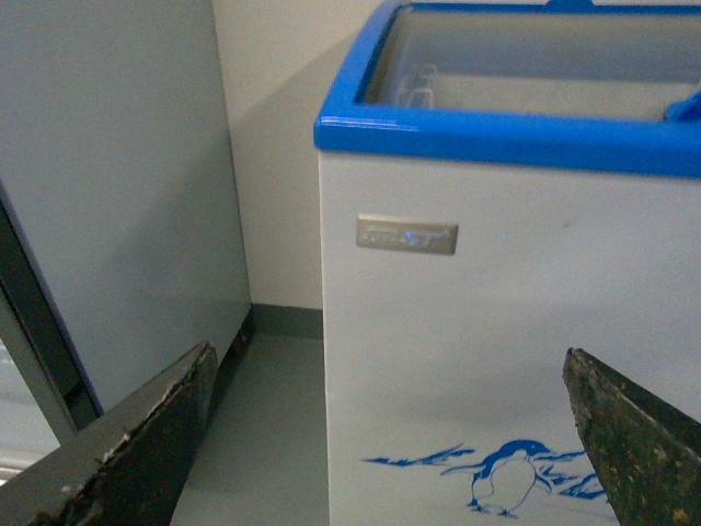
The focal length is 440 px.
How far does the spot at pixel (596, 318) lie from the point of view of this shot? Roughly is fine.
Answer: Around 32 centimetres
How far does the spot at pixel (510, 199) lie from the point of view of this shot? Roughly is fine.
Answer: Around 29 centimetres
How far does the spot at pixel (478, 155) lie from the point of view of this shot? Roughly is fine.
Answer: Around 28 centimetres
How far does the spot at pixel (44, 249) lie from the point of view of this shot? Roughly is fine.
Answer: Around 48 centimetres
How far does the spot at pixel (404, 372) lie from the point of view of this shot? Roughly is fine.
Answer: Around 39 centimetres
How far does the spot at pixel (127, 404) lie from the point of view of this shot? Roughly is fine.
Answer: Around 8 centimetres
